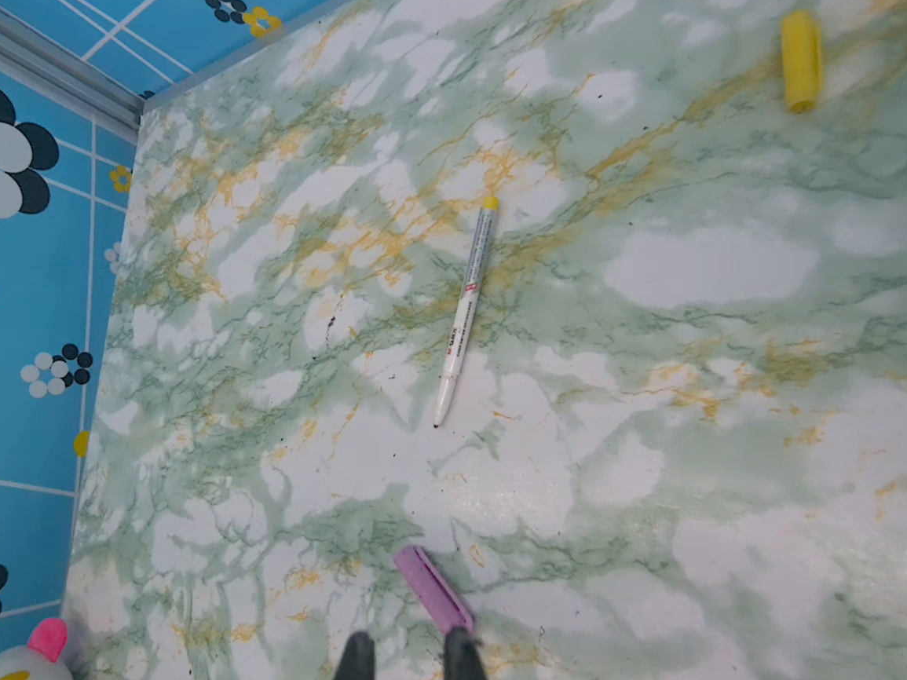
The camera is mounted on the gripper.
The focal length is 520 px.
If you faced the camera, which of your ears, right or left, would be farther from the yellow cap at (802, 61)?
Right
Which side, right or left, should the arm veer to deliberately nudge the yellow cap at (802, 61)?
Right
